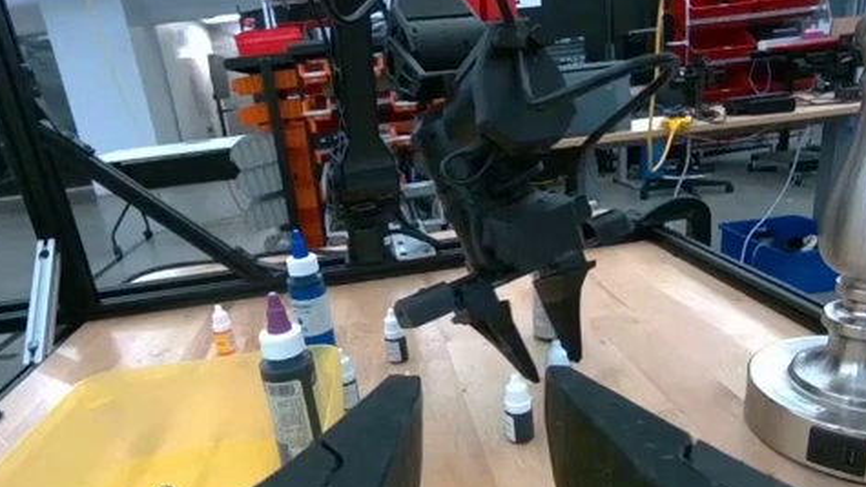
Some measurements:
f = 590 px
- Checking alignment with the small bottle at (520, 405): does the arm go left or right? Use a full sentence.
- To center on the small bottle at (520, 405), the arm must translate right.
- I need the approach-axis distance from the fingertips to the small bottle at (520, 405). Use a full sentence.
- The forward distance from the fingertips along the tool axis to the small bottle at (520, 405) is 245 mm.
- How far above or below the gripper's pointing line is the small bottle at (520, 405) in the wrist camera image? Use a full sentence.
- According to the wrist camera, the small bottle at (520, 405) sits relative to the claw's center line at 156 mm down.
